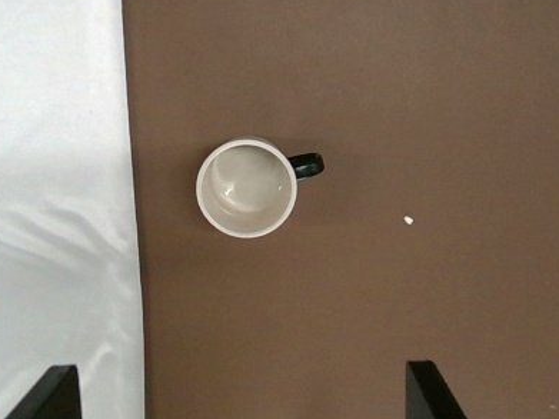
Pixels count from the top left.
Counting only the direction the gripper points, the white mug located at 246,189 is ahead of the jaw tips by 43.7 centimeters.
